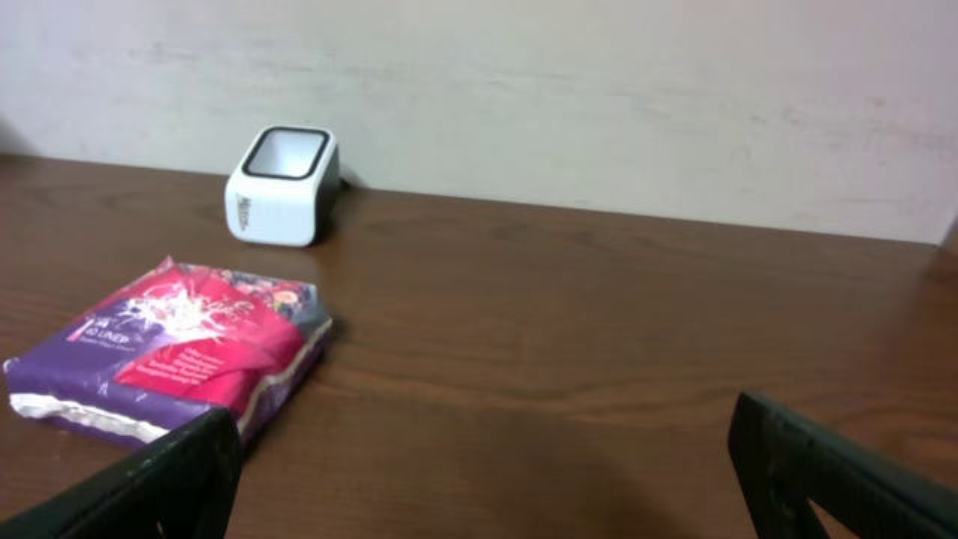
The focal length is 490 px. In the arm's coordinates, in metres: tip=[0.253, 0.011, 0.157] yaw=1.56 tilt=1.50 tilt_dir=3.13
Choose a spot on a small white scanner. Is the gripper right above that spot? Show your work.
Small white scanner: at (285, 180)
Going straight down, the gripper lands: below the picture
Offset right in the picture ≈ -0.179 m
Offset up in the picture ≈ 0.377 m
Picture right, in the arm's axes = (cos(yaw), sin(yaw)) = (cos(1.56), sin(1.56)) = (0.011, 1.000)
Picture up, in the arm's axes = (-sin(yaw), cos(yaw)) = (-1.000, 0.011)
Move = offset right × picture right + offset up × picture up = -0.179 × (0.011, 1.000) + 0.377 × (-1.000, 0.011) = (-0.379, -0.175) m
Target = tip + move = (0.253, 0.011) + (-0.379, -0.175) = (-0.126, -0.164) m
Distance to move = √((-0.379)² + (-0.175)²) = 0.417 m
Lined up (within 0.02 m)? 0.417 ≥ 0.02, so no
